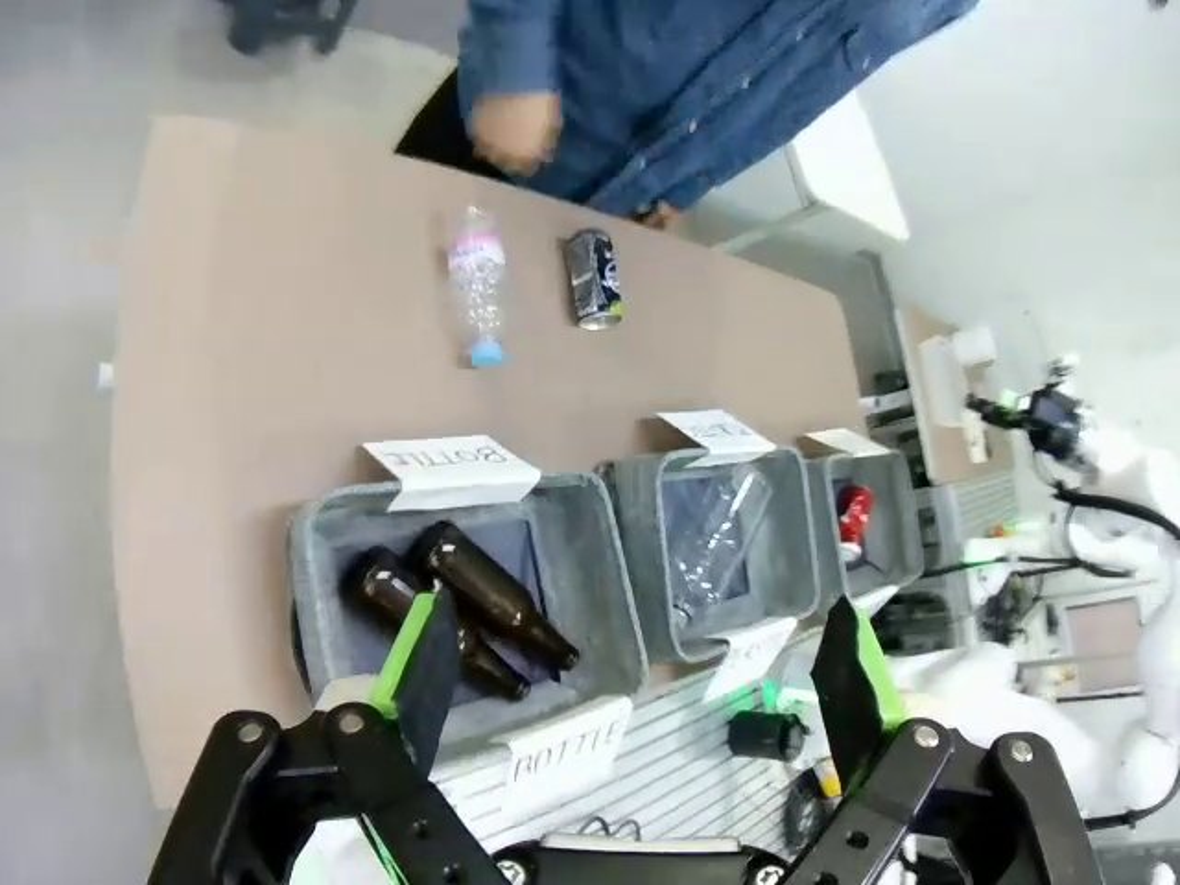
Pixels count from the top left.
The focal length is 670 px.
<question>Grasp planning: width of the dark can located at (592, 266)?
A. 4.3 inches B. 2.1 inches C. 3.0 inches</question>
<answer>B</answer>
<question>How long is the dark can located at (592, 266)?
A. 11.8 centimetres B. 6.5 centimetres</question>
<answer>A</answer>
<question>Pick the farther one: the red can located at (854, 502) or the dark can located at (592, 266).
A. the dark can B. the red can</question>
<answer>B</answer>
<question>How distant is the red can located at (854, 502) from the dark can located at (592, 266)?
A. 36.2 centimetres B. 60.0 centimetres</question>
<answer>B</answer>
